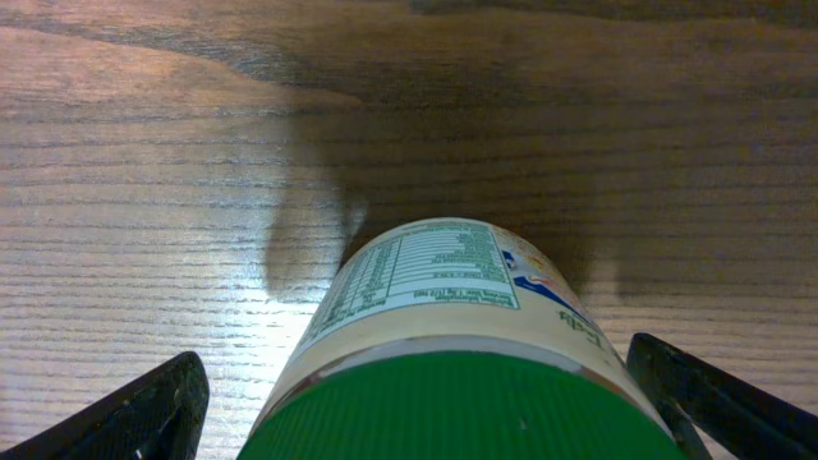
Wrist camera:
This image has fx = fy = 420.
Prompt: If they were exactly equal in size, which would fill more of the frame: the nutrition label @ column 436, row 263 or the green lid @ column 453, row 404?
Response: the green lid

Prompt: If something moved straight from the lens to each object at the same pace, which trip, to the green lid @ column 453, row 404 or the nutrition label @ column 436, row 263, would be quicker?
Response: the green lid

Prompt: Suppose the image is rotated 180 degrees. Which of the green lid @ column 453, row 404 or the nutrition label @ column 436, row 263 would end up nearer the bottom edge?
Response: the nutrition label

